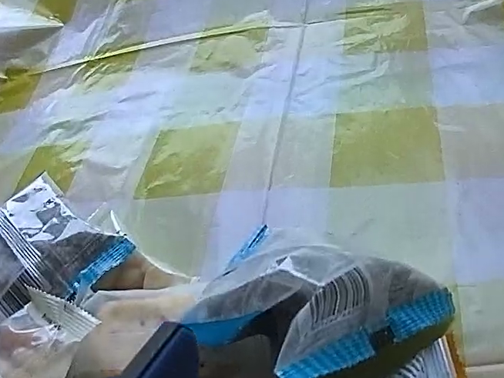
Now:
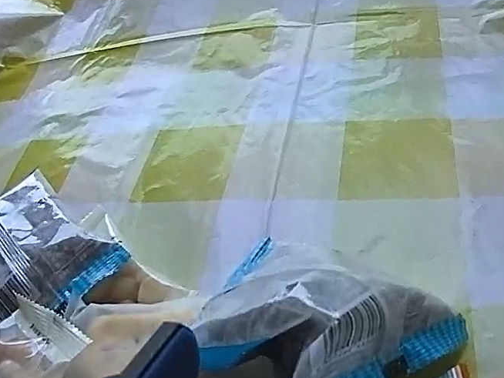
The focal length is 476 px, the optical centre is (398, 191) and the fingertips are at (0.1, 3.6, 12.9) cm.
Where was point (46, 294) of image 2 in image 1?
[57, 286]
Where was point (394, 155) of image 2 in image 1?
[384, 144]
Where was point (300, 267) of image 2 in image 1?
[292, 245]
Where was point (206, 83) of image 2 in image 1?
[203, 84]
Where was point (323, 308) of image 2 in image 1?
[309, 278]
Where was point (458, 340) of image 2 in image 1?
[444, 313]
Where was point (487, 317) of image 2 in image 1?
[473, 292]
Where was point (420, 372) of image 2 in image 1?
[406, 341]
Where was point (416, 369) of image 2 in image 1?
[402, 339]
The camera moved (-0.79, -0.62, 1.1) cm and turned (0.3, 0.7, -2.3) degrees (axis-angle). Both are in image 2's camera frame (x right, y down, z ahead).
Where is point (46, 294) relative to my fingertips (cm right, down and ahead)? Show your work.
In image 1: (57, 286)
Lens distortion: too large to triangulate
Depth by eye ≈ 15.3 cm
Right of the camera ≈ -14.5 cm
Down from the camera ≈ 4.3 cm
Offset = (right, down, depth) - fingertips = (-14.5, 4.3, 15.3) - (0.1, 3.6, 12.9) = (-14.6, 0.7, 2.4) cm
Between the fingers? no
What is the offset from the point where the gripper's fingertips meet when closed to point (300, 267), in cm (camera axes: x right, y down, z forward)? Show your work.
In image 1: (292, 245)
Lens distortion: small
Without the rotation = (292, 245) rotated by (-0.3, -0.7, 2.3) degrees = (284, 243)
Parallax in y = 243 - 267 = -24 px
Pixels from centre = 243 - 191 = 52 px
Depth = (focal length · move down - pixels from centre · move ahead) / parallax = (476 · (-0.62) - 52 · 1.1) / (-24) = (-295.12 - 57.2) / (-24) = -352.32 / (-24) = 14.7 cm
Right of the camera = (x - centre x) · depth / focal length = (300 - 398) · 14.7 / 476 = -3.0 cm
Down from the camera = (y - centre y) · depth / focal length = (267 - 191) · 14.7 / 476 = 2.3 cm
Offset = (right, down, depth) - fingertips = (-3.0, 2.3, 14.7) - (0.1, 3.6, 12.9) = (-3.1, -1.3, 1.8) cm
Between the fingers? no
